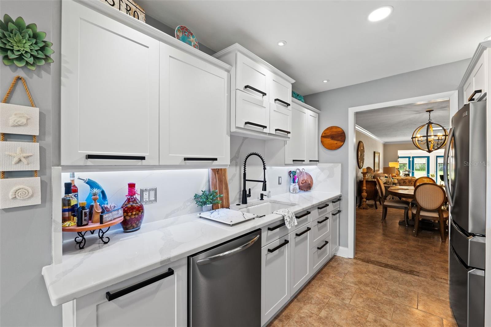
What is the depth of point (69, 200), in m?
1.199
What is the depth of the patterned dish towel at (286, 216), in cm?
197.9
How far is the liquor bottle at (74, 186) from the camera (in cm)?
126.0
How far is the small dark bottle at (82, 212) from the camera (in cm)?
119.9
